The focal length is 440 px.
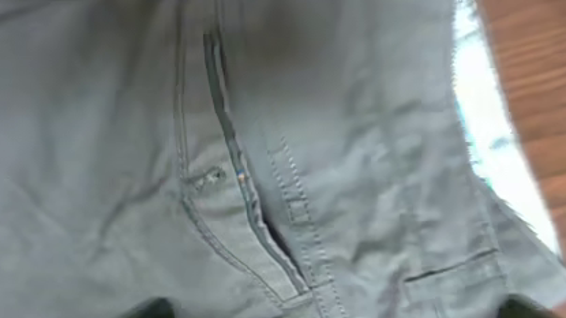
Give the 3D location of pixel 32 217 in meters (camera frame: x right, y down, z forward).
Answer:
(-0.120, 0.029, 0.230)

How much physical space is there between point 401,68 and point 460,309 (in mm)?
146

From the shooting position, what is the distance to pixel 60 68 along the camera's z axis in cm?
23.0

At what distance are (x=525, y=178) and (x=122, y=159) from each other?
0.23 metres

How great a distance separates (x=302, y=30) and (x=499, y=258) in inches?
7.07

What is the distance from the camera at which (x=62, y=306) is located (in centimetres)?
22.8

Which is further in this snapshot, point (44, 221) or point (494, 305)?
point (494, 305)

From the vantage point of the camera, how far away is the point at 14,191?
0.23m

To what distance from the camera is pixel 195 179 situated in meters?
0.23

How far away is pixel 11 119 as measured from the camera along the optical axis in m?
0.23

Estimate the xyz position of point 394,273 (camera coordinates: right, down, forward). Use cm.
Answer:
(6.4, 6.5, 24.6)

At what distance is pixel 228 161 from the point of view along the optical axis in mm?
232

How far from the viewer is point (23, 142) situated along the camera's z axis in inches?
9.00

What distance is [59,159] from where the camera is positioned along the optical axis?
22.7 centimetres

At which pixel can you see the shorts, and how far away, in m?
[171,161], 0.229 m

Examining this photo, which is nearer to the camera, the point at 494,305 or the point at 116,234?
the point at 116,234

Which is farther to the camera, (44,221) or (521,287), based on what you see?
(521,287)

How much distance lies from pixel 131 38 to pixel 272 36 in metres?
0.07
